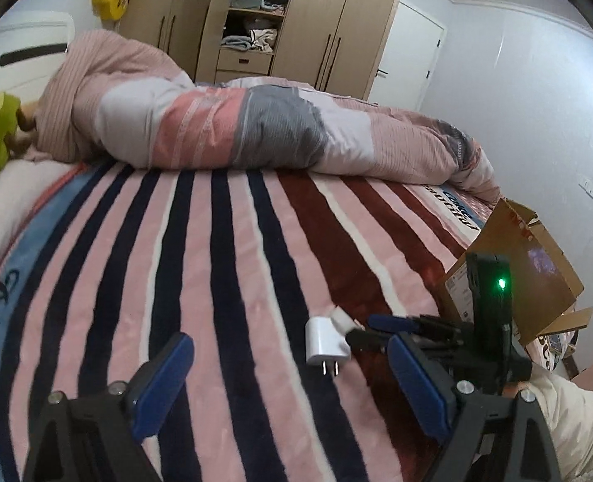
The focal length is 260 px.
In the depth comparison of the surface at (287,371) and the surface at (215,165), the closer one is the surface at (287,371).
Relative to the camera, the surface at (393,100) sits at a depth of 2.524 metres.
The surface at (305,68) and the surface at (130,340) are 2.122 metres apart.
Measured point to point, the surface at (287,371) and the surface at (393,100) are 3.147 metres apart.
